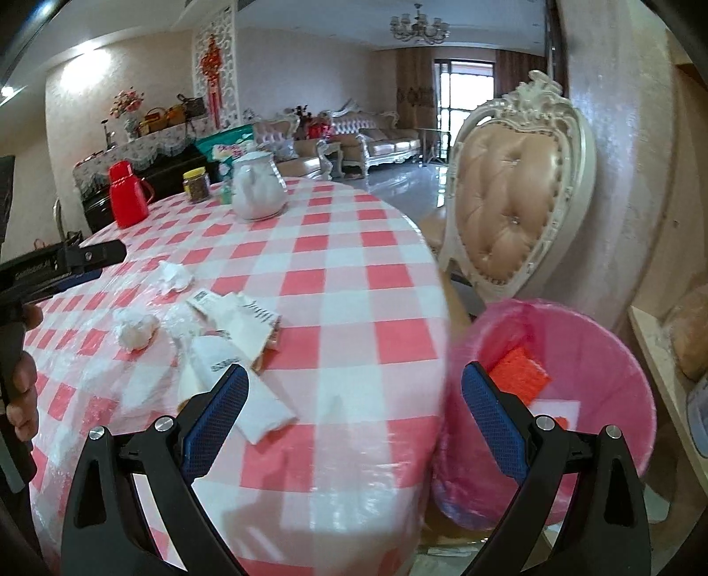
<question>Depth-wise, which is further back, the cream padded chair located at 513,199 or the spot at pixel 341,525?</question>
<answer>the cream padded chair located at 513,199</answer>
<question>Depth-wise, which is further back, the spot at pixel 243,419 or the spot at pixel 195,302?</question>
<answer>the spot at pixel 195,302</answer>
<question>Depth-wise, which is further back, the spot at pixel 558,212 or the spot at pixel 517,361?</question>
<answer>the spot at pixel 558,212</answer>
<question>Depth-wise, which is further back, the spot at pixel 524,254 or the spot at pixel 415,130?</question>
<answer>the spot at pixel 415,130</answer>
